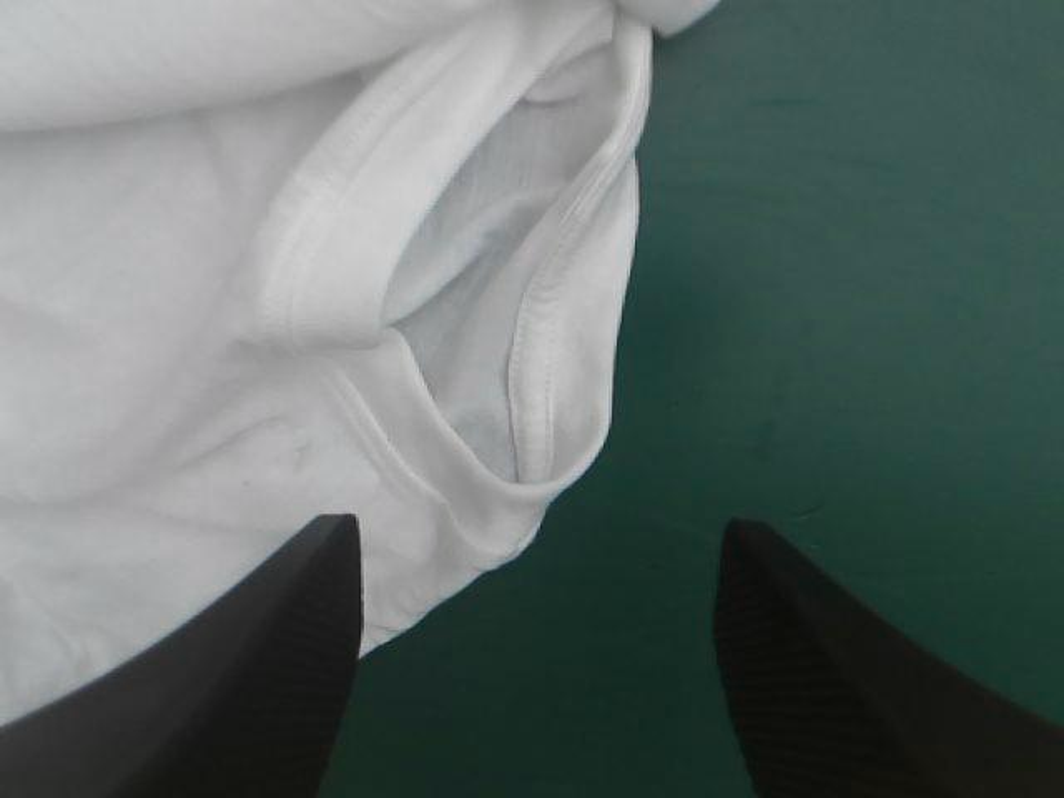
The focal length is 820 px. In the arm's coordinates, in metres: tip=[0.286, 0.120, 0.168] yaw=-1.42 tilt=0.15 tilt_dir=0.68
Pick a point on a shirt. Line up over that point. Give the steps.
Shirt: at (497, 318)
Spot straight below the gripper: (560, 413)
Gap right in the picture ≈ -0.016 m
Gap up in the picture ≈ 0.023 m
Picture right, in the arm's axes = (cos(yaw), sin(yaw)) = (cos(-1.42), sin(-1.42)) = (0.150, -0.989)
Picture up, in the arm's axes = (-sin(yaw), cos(yaw)) = (0.989, 0.150)
Move = gap right × picture right + gap up × picture up = -0.016 × (0.150, -0.989) + 0.023 × (0.989, 0.150) = (0.020, 0.019) m
New position = tip + move = (0.286, 0.120) + (0.020, 0.019) = (0.306, 0.139) m
Length of the move = √(0.020² + 0.019²) = 0.028 m
Lined up before the move (within 0.02 m)? 0.028 ≥ 0.02, so no
